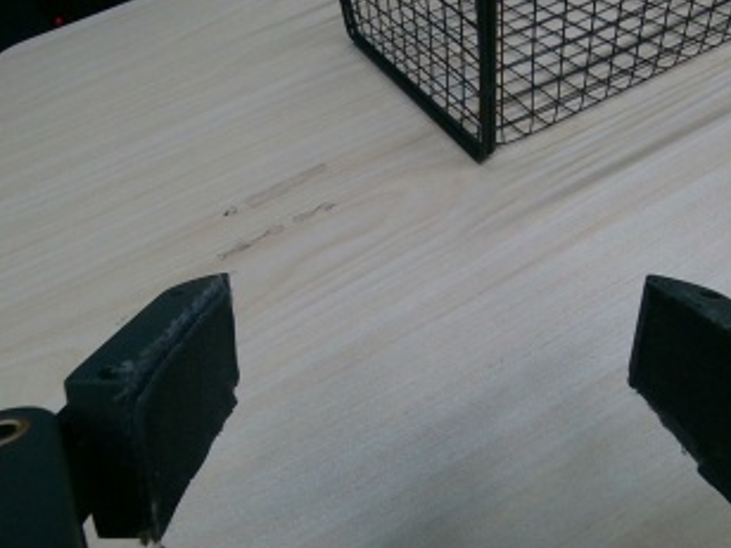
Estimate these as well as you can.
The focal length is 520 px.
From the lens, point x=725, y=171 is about 18.8 centimetres away.
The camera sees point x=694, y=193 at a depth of 18.6 centimetres.
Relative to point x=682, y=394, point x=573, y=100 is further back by 14.4 centimetres.
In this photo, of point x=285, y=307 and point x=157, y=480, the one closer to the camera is point x=157, y=480.
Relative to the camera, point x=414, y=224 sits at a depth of 20.6 centimetres.
